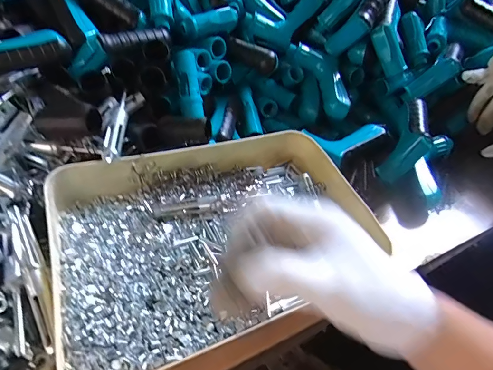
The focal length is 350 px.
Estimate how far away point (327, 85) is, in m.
0.51
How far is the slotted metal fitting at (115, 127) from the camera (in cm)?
40.2
